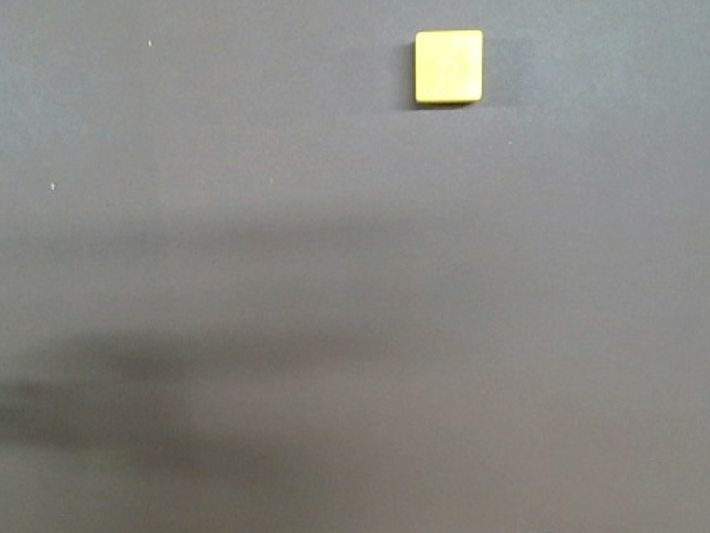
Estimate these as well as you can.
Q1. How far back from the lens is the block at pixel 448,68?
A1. It's about 49.8cm away.

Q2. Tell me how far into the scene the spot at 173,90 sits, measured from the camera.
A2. Its depth is about 57.0cm.

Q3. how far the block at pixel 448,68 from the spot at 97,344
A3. Estimated: 40.6cm.

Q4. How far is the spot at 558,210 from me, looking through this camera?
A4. The spot at 558,210 sits about 55.6cm away.

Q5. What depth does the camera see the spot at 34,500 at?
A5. That's 66.7cm.

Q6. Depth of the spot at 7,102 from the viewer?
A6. Somewhere near 58.6cm.

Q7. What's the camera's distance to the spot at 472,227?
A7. Its depth is about 56.7cm.

